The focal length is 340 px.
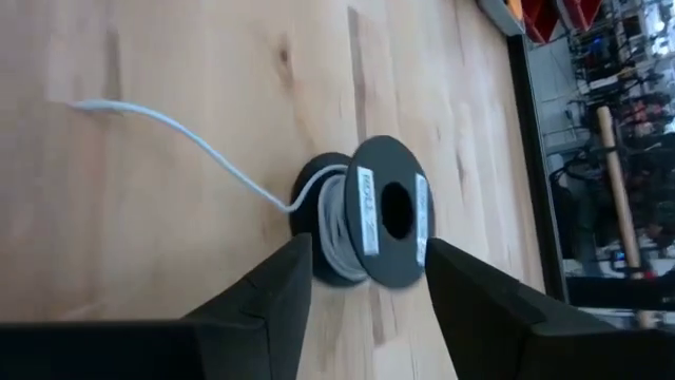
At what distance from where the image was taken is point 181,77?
0.122 meters

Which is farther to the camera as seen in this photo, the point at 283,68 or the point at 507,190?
the point at 507,190

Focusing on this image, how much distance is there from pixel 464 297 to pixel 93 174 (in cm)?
10.6

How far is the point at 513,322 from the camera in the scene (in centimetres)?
6.1

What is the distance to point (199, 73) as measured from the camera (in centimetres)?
12.7

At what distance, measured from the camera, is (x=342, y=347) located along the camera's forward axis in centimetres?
16.0

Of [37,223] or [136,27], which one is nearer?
[37,223]

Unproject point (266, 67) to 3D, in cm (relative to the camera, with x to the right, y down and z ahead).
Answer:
(-3.2, -5.6, 15.1)

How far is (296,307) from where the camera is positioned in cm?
8.2

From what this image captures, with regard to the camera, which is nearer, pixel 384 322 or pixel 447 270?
pixel 447 270

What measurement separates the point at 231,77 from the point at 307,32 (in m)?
0.059

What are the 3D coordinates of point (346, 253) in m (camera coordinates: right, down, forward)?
(0.003, 0.026, 0.146)

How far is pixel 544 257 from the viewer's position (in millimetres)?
437

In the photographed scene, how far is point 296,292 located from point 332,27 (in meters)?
0.160

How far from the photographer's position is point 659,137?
2.236 metres

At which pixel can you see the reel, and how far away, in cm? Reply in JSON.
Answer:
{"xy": [389, 224], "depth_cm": 15.4}

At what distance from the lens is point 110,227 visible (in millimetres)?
99

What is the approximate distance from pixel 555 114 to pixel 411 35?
4.130m
